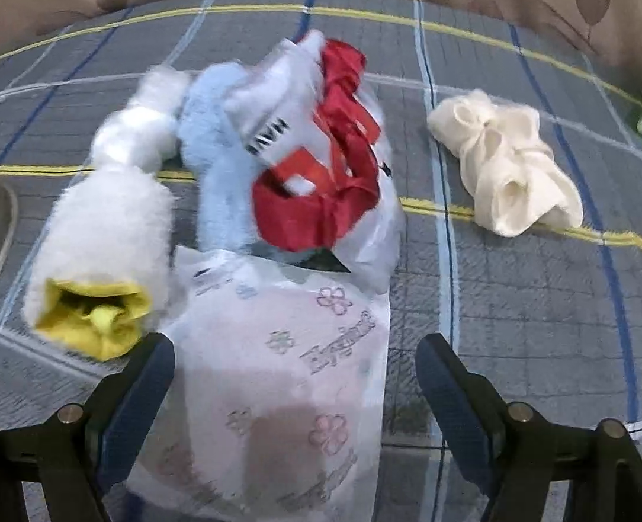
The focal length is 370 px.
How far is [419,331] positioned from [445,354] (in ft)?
0.14

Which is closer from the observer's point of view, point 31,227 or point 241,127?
point 241,127

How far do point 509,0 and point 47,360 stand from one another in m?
0.48

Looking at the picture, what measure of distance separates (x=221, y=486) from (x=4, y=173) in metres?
0.26

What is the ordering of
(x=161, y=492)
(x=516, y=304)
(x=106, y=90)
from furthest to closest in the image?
(x=106, y=90) → (x=516, y=304) → (x=161, y=492)

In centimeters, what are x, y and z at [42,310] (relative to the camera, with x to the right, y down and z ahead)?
(-9.9, 2.0, 10.2)

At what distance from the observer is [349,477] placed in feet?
0.35

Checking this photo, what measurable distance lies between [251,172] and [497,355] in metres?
0.12

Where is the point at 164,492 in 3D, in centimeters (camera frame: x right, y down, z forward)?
(-5.1, 8.0, 9.8)

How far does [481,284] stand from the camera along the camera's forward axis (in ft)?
0.50

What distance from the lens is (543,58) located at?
0.27m

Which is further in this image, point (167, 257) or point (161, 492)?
point (167, 257)

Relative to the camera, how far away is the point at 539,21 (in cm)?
28.7

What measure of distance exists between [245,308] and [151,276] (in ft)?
0.11

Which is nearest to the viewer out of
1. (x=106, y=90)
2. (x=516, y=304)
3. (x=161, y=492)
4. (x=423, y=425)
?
(x=161, y=492)

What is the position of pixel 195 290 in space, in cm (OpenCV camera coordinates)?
(-4.5, 1.1, 12.7)

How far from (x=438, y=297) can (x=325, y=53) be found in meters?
0.12

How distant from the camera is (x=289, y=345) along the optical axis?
12.0cm

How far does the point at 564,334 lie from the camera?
0.14 meters

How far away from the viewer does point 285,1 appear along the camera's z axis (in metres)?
0.29

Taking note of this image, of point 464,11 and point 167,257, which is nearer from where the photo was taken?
point 167,257

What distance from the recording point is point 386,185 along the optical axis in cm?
14.6

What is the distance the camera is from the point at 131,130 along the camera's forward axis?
0.511 ft
